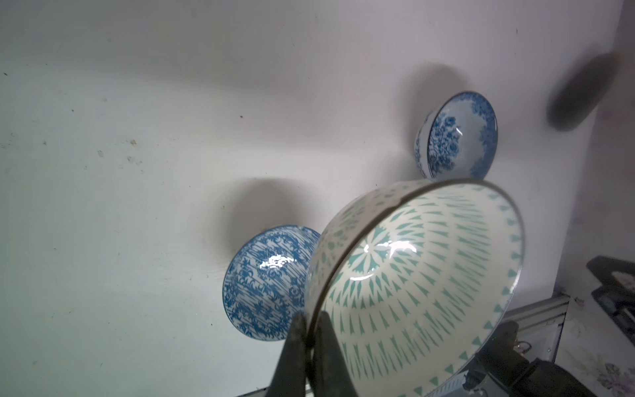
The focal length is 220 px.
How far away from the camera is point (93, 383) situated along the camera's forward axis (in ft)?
0.764

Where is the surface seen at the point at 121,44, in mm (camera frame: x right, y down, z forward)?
(-166, -123, 193)

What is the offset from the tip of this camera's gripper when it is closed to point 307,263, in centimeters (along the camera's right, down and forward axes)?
(-0.8, 2.7, 17.8)

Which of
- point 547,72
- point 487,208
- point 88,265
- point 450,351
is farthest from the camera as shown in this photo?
point 547,72

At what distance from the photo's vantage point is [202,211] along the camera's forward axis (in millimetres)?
238

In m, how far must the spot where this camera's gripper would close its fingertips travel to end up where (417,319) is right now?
0.082

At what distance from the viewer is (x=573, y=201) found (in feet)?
1.619

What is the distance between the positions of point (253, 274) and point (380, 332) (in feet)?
0.531

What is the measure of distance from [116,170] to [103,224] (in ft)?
0.163

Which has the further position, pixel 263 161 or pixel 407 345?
pixel 263 161

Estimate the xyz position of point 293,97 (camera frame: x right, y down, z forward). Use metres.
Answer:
(-0.023, -0.103, 0.249)

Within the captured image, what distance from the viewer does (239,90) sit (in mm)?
229

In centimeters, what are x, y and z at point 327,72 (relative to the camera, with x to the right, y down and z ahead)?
(1.6, -13.3, 25.6)

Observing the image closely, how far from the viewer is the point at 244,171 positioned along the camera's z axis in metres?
0.245

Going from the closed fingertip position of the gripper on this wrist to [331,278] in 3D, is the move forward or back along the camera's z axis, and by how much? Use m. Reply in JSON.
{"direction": "back", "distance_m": 0.020}

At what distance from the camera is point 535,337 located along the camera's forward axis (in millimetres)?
549

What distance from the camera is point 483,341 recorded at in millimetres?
123

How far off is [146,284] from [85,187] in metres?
0.104

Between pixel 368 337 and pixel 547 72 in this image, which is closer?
pixel 368 337

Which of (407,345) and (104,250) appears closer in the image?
(407,345)

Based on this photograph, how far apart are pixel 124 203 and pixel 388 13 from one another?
35.1 cm

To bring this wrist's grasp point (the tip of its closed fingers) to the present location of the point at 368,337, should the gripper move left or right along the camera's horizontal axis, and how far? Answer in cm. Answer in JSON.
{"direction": "right", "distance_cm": 3.3}

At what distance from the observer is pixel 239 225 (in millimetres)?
254

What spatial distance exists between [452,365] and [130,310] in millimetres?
291

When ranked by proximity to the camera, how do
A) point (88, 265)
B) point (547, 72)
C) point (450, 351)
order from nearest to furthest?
point (450, 351)
point (88, 265)
point (547, 72)

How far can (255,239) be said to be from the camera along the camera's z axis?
205 millimetres

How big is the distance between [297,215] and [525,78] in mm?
436
